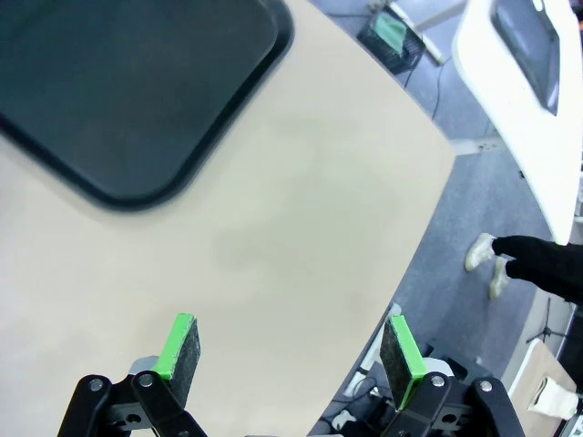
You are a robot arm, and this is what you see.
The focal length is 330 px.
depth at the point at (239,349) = 291 mm
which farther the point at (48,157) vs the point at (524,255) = the point at (524,255)
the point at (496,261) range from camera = 1785 mm
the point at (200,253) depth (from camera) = 274 mm
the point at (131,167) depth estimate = 243 mm
